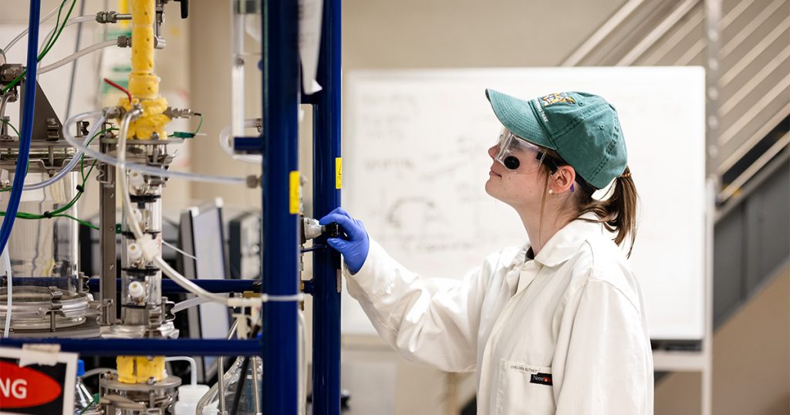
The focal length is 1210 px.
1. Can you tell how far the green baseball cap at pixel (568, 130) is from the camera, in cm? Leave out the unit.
215.2
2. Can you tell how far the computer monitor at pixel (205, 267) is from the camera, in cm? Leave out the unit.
269.7
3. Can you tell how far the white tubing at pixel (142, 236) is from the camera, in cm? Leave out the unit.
173.1
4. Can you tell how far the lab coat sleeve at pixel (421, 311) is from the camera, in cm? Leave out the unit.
232.8
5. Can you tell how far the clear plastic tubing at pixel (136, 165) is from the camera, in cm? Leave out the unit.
169.2
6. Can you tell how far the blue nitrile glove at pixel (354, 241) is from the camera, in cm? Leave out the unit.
211.3
